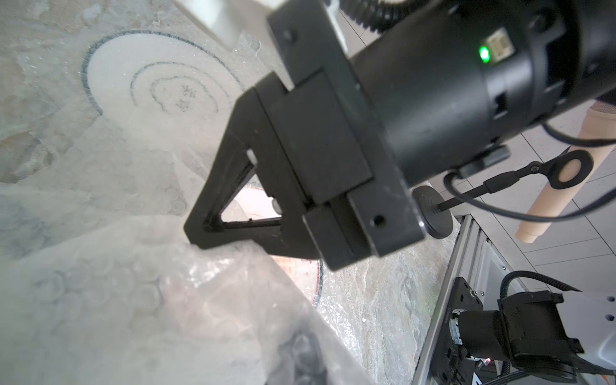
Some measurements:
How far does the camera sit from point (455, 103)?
Approx. 6.8 centimeters

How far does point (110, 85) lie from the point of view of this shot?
Approx. 22.9 centimeters

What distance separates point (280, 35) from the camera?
Approx. 6.7 centimeters

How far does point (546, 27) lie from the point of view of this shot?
Approx. 6.4 centimeters

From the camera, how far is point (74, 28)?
Approx. 23.5 centimeters

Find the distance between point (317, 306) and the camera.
Approx. 25.0 centimeters

